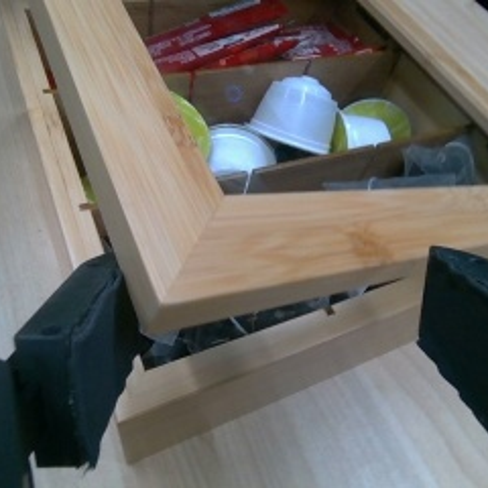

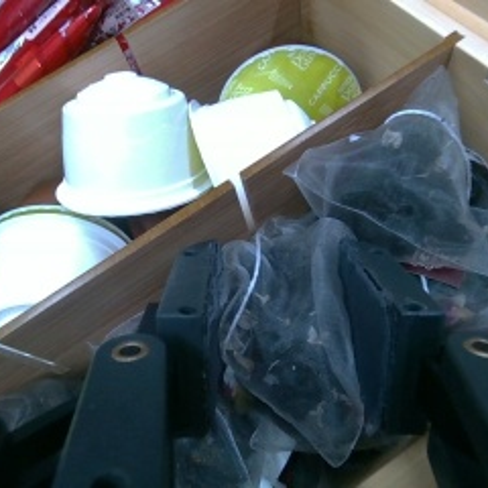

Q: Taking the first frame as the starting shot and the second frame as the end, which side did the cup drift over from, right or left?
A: right
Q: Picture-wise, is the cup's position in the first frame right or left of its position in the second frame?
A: right
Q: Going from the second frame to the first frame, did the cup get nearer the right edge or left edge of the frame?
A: right edge
